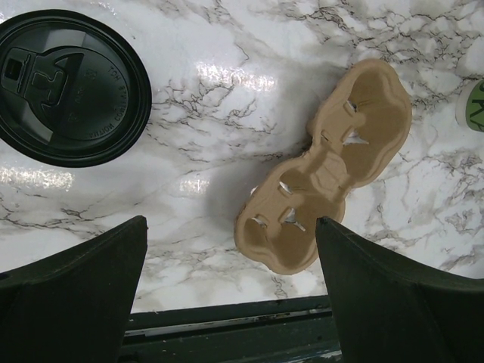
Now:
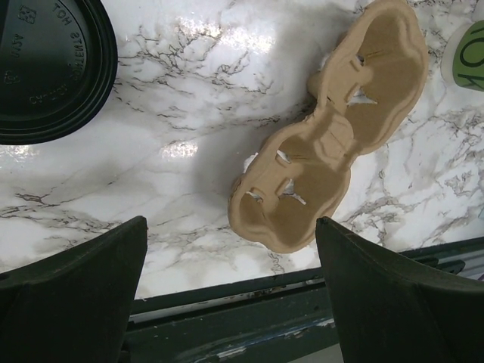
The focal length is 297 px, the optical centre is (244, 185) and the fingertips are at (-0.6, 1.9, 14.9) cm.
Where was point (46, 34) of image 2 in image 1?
[101, 87]
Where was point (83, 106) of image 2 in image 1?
[122, 140]
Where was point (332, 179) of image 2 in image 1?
[328, 209]
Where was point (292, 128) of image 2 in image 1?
[290, 162]
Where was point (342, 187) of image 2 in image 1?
[337, 216]
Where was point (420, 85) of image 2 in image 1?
[405, 128]
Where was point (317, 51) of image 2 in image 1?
[315, 99]
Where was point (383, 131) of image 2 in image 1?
[374, 167]
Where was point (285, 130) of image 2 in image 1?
[284, 163]
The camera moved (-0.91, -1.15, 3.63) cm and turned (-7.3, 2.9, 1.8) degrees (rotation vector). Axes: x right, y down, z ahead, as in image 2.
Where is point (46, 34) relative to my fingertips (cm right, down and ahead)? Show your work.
Same point in image 1: (101, 87)
Lens distortion: small
Without the rotation = (101, 87) rotated by (7.3, -2.9, -1.8) degrees = (70, 45)
Shift in x = 70 - 46 = 24 px
Pixels from centre = 70 - 244 = -174 px
Depth = (focal length × move right - pixels from centre × move ahead) / shift = (297 × (-0.91) - (-174) × 3.63) / 24 = (-270.27 - (-631.62)) / 24 = 361.35 / 24 = 15.1 cm
Right of the camera ≈ -10.2 cm
Down from the camera ≈ -7.8 cm
From the fingertips = (right, down, depth) - fingertips = (-10.2, -7.8, 15.1) - (-0.6, 1.9, 14.9) = (-9.6, -9.7, 0.2) cm
Between the fingers? no
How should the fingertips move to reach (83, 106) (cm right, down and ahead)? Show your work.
Same point in image 1: (122, 140)
Lens distortion: small
Without the rotation = (122, 140) rotated by (7.3, -2.9, -1.8) degrees = (98, 103)
Shift in x = 98 - 83 = 15 px
Pixels from centre = 98 - 244 = -146 px
Depth = (focal length × move right - pixels from centre × move ahead) / shift = (297 × (-0.91) - (-146) × 3.63) / 15 = (-270.27 - (-529.98)) / 15 = 259.71 / 15 = 17.3 cm
Right of the camera = (x - centre x) × depth / focal length = (83 - 244) × 17.3 / 297 = -9.4 cm
Down from the camera = (y - centre y) × depth / focal length = (106 - 185) × 17.3 / 297 = -4.6 cm
From the fingertips = (right, down, depth) - fingertips = (-9.4, -4.6, 17.3) - (-0.6, 1.9, 14.9) = (-8.8, -6.5, 2.4) cm
Between the fingers? no
